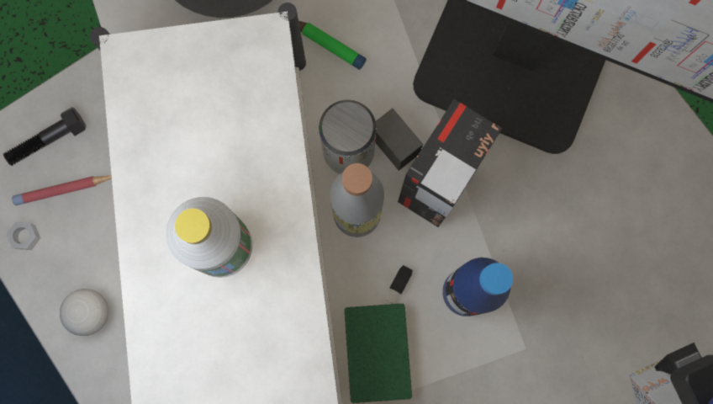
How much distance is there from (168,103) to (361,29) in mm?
310

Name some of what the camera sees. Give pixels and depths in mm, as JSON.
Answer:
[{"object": "plug", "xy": [399, 284], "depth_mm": 1014}, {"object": "box", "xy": [447, 162], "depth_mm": 872}]

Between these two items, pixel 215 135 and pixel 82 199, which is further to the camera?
pixel 82 199

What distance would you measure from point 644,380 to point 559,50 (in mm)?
431

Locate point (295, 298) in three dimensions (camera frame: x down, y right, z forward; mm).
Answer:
(100, -63, 854)

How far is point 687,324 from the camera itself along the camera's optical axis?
101.9 cm

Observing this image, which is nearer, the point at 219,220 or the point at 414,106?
the point at 219,220

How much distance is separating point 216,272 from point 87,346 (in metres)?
0.312

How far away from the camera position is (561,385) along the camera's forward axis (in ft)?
3.304

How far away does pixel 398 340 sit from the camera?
983 millimetres

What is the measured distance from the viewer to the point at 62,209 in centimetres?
104.4

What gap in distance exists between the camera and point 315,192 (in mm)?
1047

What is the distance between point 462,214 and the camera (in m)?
1.042

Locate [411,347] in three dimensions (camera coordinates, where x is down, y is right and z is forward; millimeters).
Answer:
(179, 68, 1015)

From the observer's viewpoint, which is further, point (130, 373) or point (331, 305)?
point (331, 305)

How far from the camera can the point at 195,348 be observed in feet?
2.776

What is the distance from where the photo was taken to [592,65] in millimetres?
1064

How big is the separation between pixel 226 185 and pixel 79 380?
0.338 m
